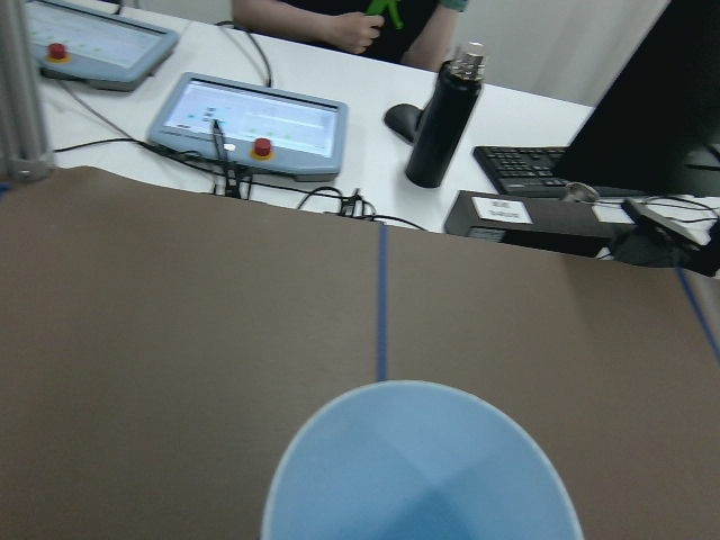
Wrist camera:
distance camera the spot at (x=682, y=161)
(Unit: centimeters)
~71.1 cm
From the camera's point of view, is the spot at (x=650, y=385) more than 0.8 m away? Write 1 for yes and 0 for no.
0
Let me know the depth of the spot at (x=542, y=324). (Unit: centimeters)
~56.0 cm
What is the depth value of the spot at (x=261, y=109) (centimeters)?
~87.0 cm
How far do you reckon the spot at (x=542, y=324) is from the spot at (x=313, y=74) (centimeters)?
~73.3 cm
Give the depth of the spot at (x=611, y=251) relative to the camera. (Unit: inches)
~32.4 in
